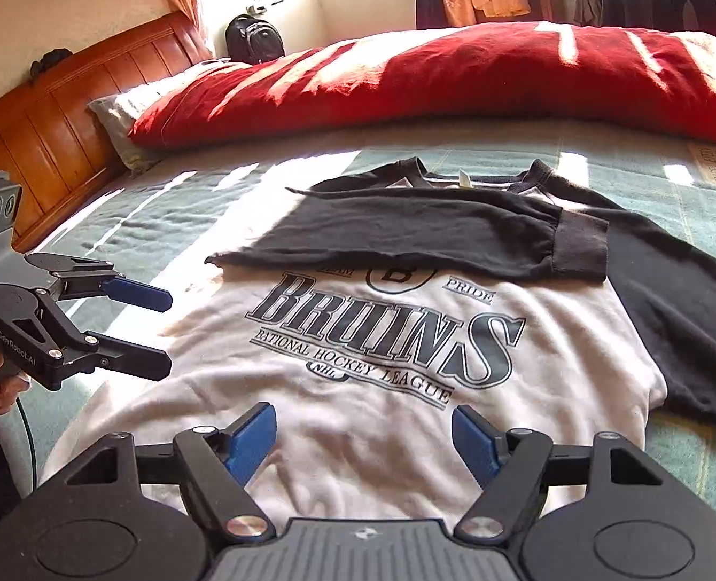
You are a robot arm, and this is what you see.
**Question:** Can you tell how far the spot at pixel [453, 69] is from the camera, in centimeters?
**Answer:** About 59.4 centimeters.

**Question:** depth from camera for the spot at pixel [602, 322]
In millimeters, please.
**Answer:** About 235 millimeters.

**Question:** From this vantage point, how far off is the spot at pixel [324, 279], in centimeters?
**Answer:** About 36.4 centimeters.

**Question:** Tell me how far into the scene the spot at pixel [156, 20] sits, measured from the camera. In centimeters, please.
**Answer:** About 130.0 centimeters.

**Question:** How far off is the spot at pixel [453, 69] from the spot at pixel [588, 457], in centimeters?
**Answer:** About 67.6 centimeters.

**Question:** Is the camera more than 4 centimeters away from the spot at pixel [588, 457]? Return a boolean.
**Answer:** True

